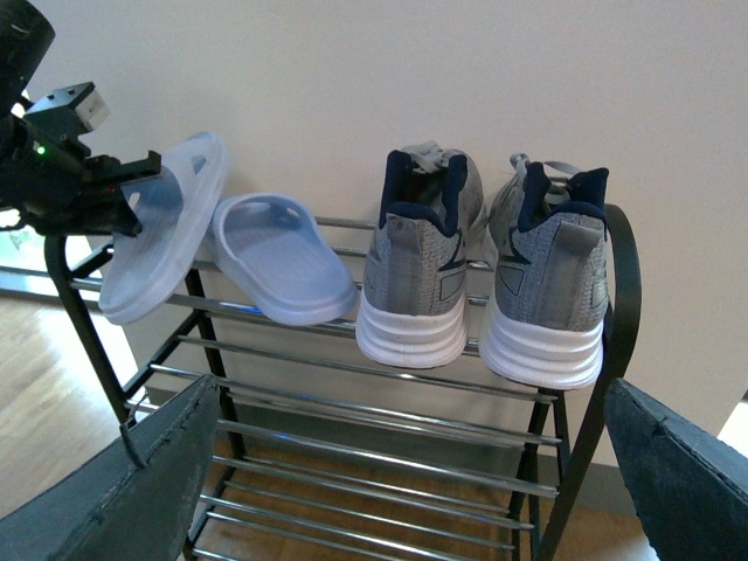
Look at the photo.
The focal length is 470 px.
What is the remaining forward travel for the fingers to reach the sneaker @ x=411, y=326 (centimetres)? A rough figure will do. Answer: 18
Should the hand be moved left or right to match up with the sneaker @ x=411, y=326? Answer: right
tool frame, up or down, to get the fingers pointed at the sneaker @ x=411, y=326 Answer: down
